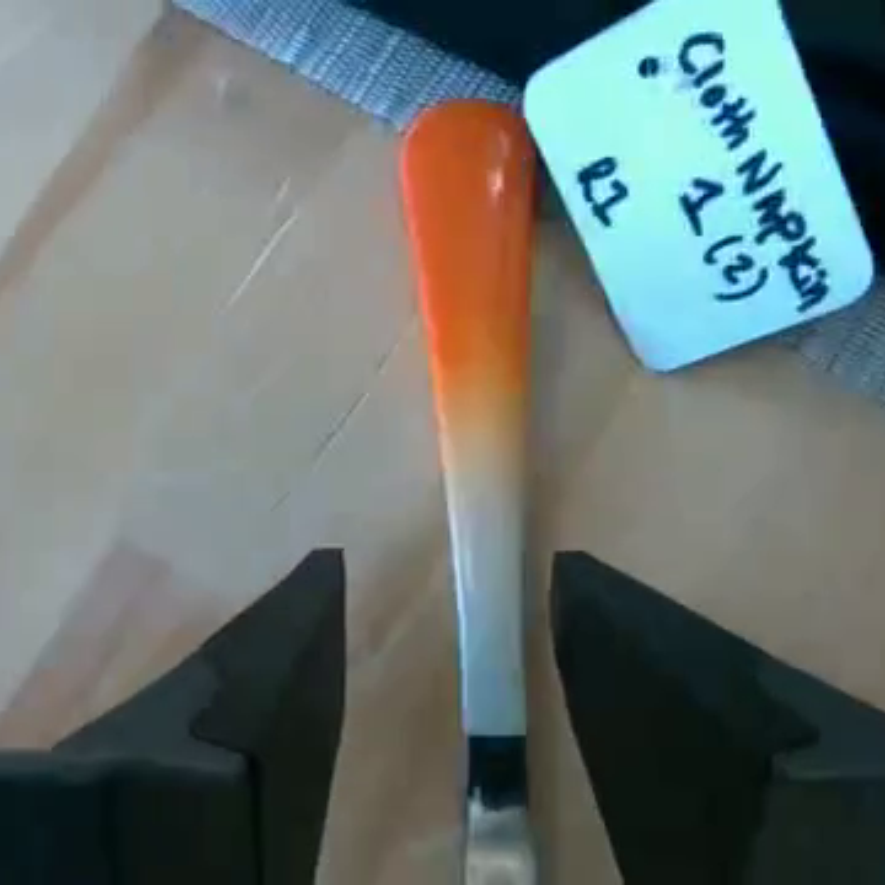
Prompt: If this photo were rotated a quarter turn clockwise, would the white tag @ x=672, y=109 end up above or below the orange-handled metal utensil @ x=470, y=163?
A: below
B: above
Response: A

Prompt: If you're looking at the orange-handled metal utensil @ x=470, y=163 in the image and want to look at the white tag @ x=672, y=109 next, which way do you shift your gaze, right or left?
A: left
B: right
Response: B

